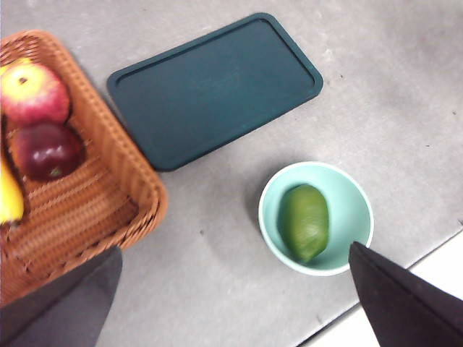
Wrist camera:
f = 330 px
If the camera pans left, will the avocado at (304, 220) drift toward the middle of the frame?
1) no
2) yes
1) no
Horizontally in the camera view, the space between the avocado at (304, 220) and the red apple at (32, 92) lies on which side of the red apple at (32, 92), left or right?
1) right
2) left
1) right
